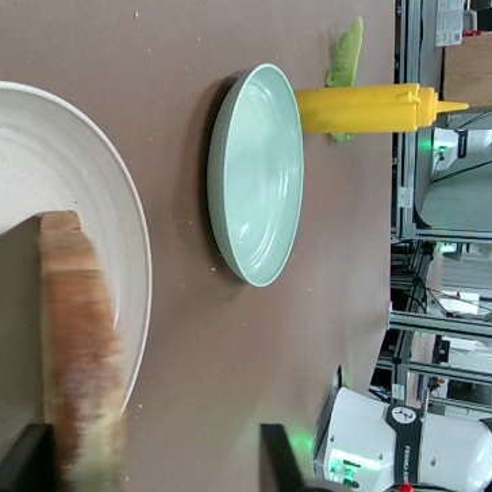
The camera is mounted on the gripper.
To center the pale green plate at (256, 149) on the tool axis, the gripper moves 7.3 centimetres right and 12.7 centimetres up.
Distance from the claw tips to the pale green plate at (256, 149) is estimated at 37.3 centimetres.
